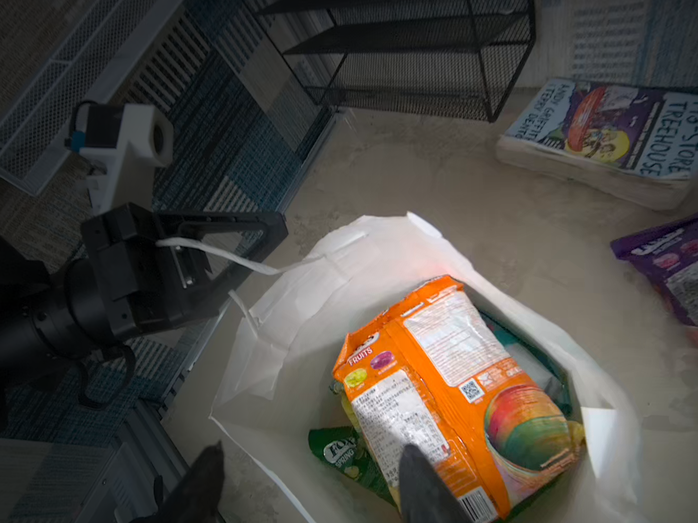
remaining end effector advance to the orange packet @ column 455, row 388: 0.117 metres
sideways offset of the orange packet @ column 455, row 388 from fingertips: 0.100 metres right
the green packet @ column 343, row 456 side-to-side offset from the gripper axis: 0.034 metres right
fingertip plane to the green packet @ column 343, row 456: 0.157 metres
